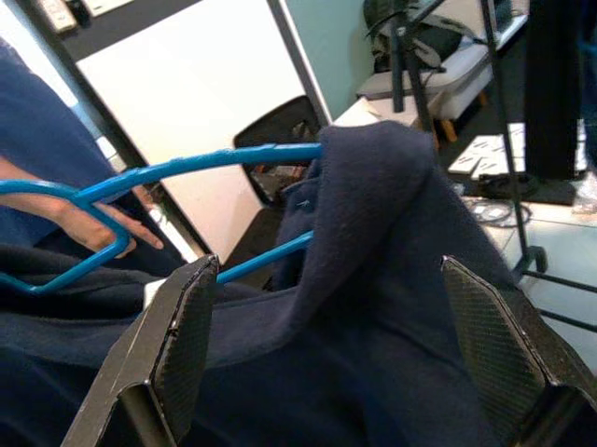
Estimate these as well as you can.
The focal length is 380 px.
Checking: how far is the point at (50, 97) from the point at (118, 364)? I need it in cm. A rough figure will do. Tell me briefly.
roughly 92 centimeters
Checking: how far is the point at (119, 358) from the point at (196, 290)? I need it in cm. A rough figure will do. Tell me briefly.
roughly 2 centimeters
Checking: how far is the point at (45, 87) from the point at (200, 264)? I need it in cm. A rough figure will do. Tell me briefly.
roughly 90 centimeters
